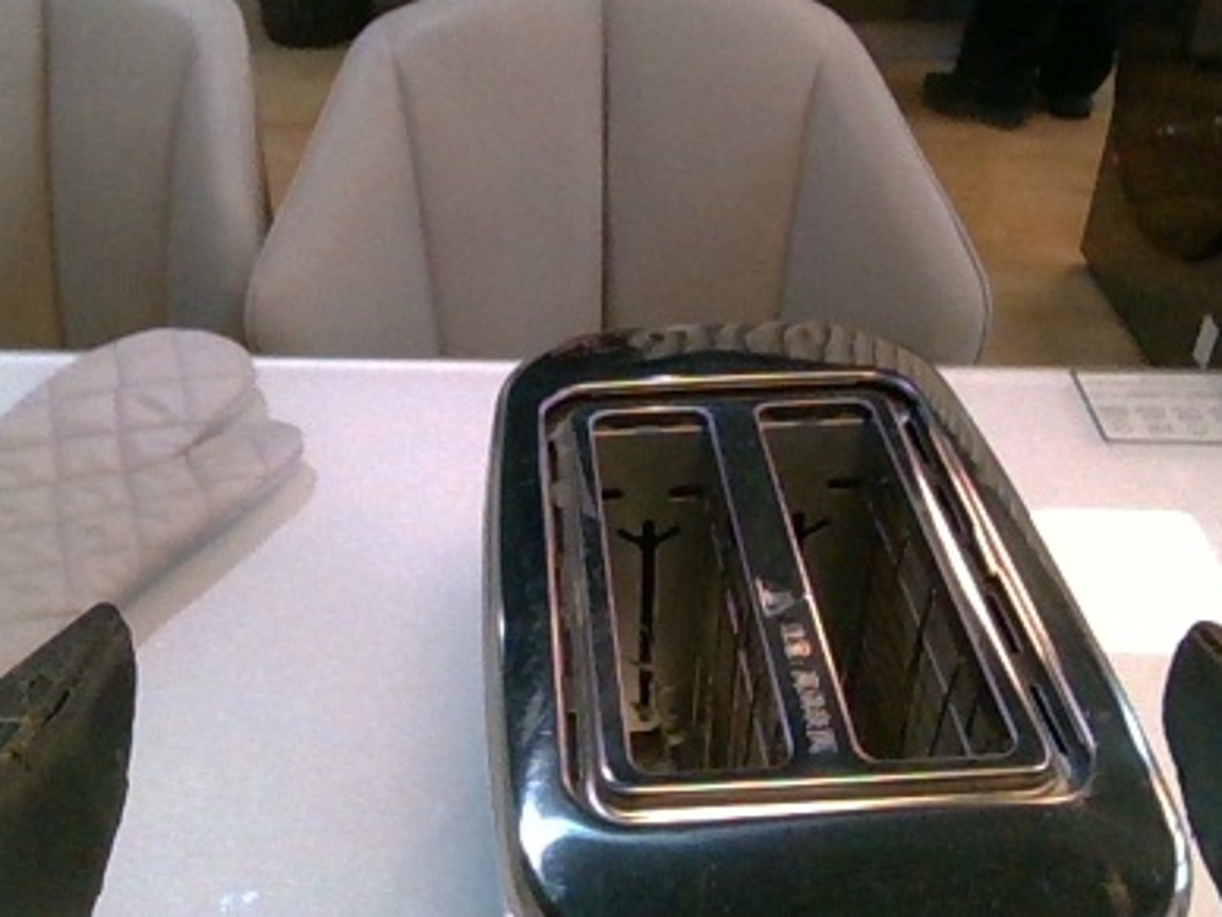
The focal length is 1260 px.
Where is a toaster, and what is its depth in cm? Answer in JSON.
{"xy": [842, 849], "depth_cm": 26.6}
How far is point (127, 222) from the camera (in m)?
0.959
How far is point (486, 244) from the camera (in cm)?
90.6
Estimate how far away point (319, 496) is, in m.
0.682
